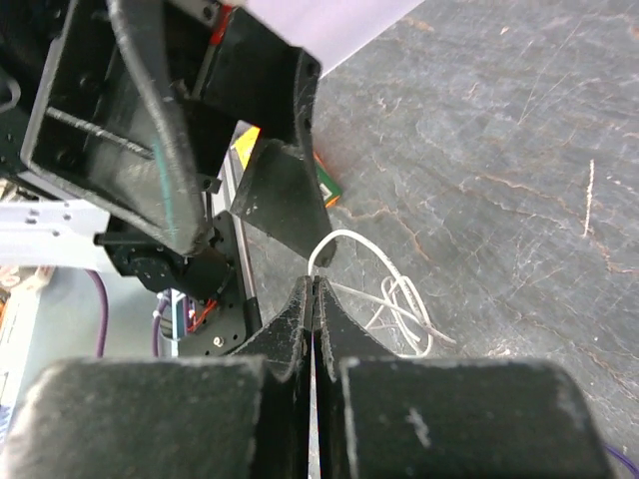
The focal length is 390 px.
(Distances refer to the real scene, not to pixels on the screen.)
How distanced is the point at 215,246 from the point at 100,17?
1.224ft

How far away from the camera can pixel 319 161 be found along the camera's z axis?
442 millimetres

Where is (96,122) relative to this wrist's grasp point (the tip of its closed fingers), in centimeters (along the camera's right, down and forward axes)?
(-8.4, -6.4, 0.1)

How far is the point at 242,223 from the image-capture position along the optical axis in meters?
0.509

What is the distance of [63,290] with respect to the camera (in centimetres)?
69.2

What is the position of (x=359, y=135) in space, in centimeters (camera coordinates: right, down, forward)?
(5.0, -12.5, 46.6)

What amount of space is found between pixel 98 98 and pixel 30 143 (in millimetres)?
29

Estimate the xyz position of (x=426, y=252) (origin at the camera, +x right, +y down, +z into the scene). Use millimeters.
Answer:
(97, 11, 347)

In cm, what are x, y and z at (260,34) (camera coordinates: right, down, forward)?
(-2.9, -10.4, 19.7)

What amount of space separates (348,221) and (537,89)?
21.8 cm

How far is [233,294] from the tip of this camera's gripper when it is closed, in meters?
0.309

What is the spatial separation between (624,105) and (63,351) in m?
0.758

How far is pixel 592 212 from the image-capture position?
0.950 feet

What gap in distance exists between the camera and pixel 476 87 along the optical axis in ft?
1.325

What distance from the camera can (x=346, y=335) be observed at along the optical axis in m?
0.091

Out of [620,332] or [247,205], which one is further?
[620,332]

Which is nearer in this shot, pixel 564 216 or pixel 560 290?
pixel 560 290

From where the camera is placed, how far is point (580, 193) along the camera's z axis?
0.984 feet

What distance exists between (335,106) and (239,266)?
0.246 m

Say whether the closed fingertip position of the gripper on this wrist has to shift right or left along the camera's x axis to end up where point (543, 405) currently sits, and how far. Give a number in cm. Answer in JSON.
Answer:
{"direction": "right", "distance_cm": 2.1}

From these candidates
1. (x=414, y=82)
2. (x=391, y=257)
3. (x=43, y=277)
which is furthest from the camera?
(x=43, y=277)

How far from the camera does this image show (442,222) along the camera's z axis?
35.4cm

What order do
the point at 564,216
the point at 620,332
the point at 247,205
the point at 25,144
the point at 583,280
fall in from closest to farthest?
the point at 25,144, the point at 247,205, the point at 620,332, the point at 583,280, the point at 564,216

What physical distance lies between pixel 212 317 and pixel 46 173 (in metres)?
0.323

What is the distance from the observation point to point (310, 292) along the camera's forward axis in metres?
0.128

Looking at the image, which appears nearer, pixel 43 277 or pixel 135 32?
pixel 135 32

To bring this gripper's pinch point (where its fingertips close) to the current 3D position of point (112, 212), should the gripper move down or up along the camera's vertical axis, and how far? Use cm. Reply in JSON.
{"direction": "up", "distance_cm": 2.8}
